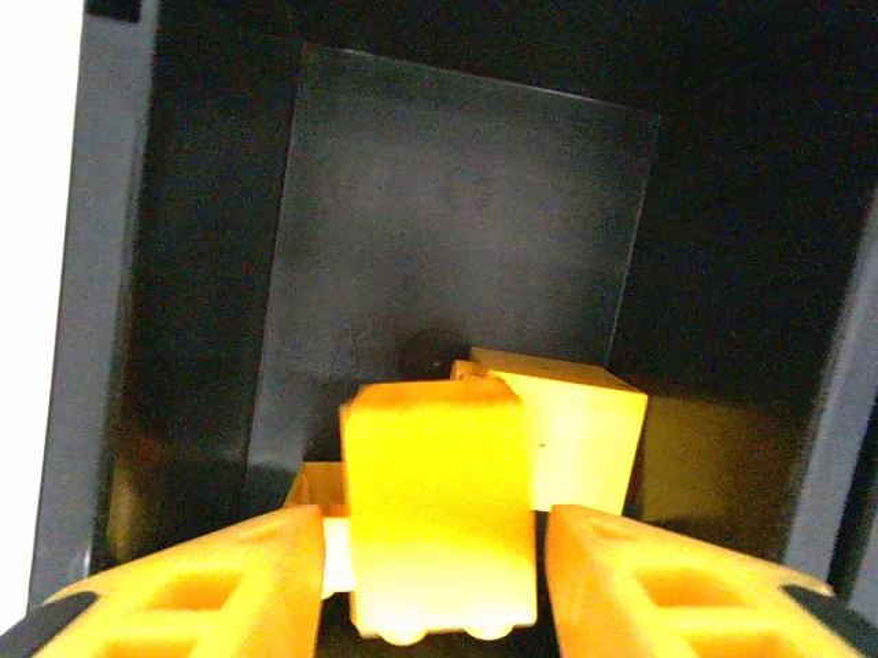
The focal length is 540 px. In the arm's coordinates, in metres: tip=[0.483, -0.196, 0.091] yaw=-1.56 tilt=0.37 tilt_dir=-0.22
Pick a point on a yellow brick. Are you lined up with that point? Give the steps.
Yellow brick: at (436, 507)
Where the gripper would land: (433, 523)
Gap right in the picture ≈ 0.001 m
Gap up in the picture ≈ 0.003 m
Picture right, in the arm's axes = (cos(yaw), sin(yaw)) = (cos(-1.56), sin(-1.56)) = (0.011, -1.000)
Picture up, in the arm's axes = (-sin(yaw), cos(yaw)) = (1.000, 0.011)
Move = gap right * picture right + gap up * picture up = 0.001 * (0.011, -1.000) + 0.003 * (1.000, 0.011) = (0.003, -0.001) m
Goal = tip + move = (0.483, -0.196) + (0.003, -0.001) = (0.486, -0.197) m
Distance to move = sqrt(0.003^2 + (-0.001)^2) = 0.003 m
Lined up (within 0.02 m)? 0.003 < 0.02, so yes
